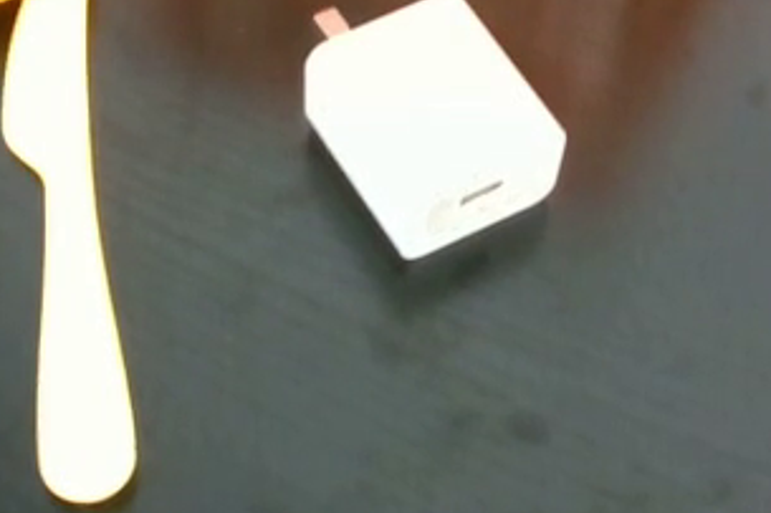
Grasp planning: width of the charger block? Measure in cm. Tell me briefly.
=> The charger block is approximately 4.9 cm in width.
Guess how far the charger block is from the lens. Measure in cm. Tell me briefly.
=> The charger block is at a depth of 37.8 cm.
distance from camera to the pale yellow knife at x=84, y=398? Measure in cm. Tell me briefly.
=> The pale yellow knife at x=84, y=398 appears at a camera distance of 36.7 cm.
